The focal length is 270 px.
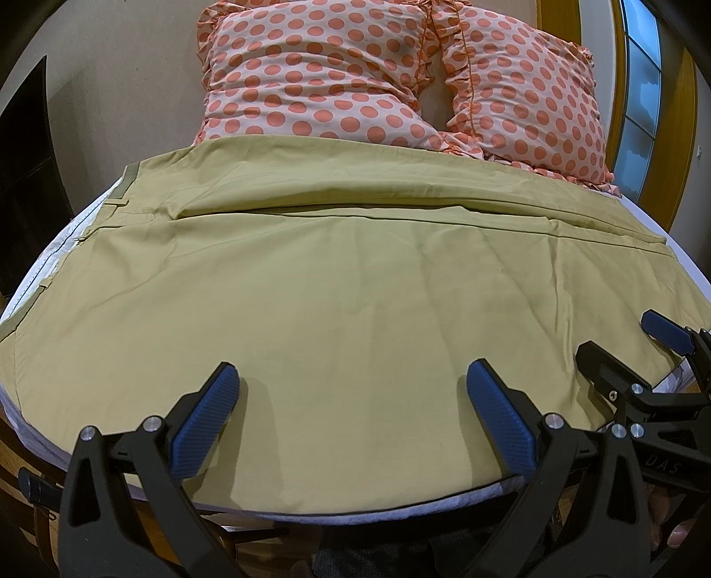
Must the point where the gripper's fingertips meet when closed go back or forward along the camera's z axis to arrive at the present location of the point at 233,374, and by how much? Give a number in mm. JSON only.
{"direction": "back", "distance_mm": 28}

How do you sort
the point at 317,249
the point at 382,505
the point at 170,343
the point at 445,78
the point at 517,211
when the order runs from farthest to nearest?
the point at 445,78, the point at 517,211, the point at 317,249, the point at 170,343, the point at 382,505

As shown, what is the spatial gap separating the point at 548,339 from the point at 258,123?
0.444 metres

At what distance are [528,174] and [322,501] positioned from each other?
0.482 metres

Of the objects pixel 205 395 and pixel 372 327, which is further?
pixel 372 327

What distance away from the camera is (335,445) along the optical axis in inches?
3.67

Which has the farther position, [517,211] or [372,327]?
[517,211]

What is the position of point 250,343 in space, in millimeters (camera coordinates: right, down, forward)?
(-52, 26, 129)

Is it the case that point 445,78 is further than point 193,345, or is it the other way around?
point 445,78

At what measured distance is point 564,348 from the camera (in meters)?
0.120

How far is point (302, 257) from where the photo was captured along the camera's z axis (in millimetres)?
179

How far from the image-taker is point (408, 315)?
0.142 meters

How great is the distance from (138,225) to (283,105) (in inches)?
11.47

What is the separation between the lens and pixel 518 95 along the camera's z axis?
330mm

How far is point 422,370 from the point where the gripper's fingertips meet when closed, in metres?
0.034

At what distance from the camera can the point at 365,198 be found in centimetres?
23.3

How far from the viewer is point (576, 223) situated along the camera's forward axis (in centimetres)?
23.2

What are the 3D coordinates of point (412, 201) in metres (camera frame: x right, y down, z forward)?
(0.053, -0.081, 0.234)

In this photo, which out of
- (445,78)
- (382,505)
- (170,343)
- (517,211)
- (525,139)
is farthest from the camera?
(445,78)

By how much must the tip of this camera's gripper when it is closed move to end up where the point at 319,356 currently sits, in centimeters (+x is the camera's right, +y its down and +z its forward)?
(-1.6, -0.4, -0.6)

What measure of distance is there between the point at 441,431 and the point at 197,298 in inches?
5.96

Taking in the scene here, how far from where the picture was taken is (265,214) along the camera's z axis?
0.222 meters

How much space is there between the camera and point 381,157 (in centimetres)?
35.0

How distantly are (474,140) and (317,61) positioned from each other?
318mm

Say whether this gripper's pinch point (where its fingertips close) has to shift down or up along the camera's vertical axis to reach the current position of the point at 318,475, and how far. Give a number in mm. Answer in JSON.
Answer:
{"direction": "down", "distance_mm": 33}

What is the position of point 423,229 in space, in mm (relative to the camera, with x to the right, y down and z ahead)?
(55, -49, 207)

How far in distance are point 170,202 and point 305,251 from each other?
19.1 centimetres
